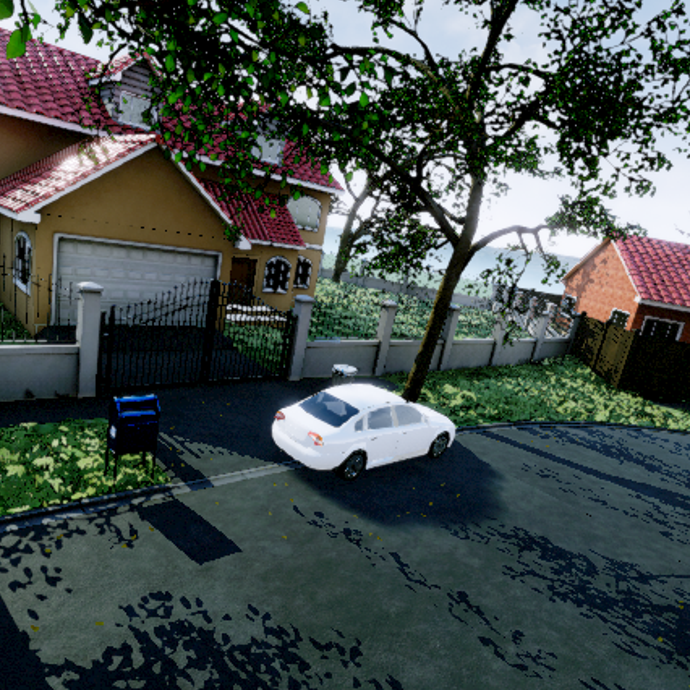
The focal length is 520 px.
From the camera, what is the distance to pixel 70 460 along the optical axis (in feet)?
27.7

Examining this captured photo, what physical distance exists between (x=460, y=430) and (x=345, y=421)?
524 cm

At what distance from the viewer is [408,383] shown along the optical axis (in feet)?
50.3

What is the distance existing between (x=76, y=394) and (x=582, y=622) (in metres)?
10.3

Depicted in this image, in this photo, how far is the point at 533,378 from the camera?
2205cm

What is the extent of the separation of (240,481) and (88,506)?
2.55 m

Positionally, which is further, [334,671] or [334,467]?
[334,467]

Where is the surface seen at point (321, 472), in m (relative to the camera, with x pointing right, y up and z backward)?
(-0.48, -2.53, -10.08)

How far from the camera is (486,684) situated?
5.73 meters

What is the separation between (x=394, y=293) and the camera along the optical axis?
45.5 metres

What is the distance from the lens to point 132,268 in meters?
15.6

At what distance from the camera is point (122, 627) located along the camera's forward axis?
17.9ft

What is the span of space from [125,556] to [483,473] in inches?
303

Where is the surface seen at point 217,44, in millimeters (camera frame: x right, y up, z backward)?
(-1241, 2892, -5107)

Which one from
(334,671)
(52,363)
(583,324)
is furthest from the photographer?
(583,324)

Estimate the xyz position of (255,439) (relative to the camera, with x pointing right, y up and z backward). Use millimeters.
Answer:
(-1918, -2040, -10821)

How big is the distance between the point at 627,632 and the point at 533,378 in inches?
616

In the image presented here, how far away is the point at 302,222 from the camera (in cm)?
2674

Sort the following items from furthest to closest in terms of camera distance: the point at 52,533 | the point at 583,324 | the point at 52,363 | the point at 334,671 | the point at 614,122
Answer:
the point at 583,324 → the point at 614,122 → the point at 52,363 → the point at 52,533 → the point at 334,671

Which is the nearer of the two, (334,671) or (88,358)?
(334,671)

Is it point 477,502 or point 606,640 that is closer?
point 606,640

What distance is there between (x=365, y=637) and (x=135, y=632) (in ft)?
8.62

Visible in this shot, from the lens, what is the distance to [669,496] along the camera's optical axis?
12255mm
